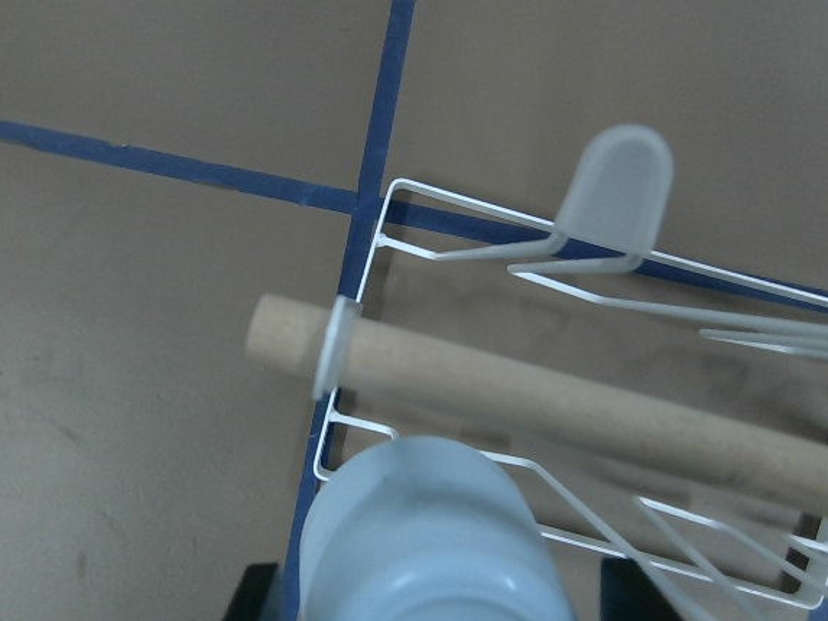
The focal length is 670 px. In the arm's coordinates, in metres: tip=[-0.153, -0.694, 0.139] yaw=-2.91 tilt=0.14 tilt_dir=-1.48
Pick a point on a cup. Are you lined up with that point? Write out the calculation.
Cup: pixel (429, 578)
Where the gripper would land: (438, 588)
Offset right in the picture ≈ -0.003 m
Offset up in the picture ≈ 0.008 m
Picture right, in the arm's axes = (cos(yaw), sin(yaw)) = (cos(-2.91), sin(-2.91)) = (-0.973, -0.230)
Picture up, in the arm's axes = (-sin(yaw), cos(yaw)) = (0.230, -0.973)
Move = offset right * picture right + offset up * picture up = -0.003 * (-0.973, -0.230) + 0.008 * (0.230, -0.973) = (0.005, -0.007) m
New position = tip + move = (-0.153, -0.694) + (0.005, -0.007) = (-0.148, -0.701) m
Length of the move = sqrt(0.005^2 + (-0.007)^2) = 0.009 m
Lined up (within 0.02 m)? 0.009 < 0.02, so yes
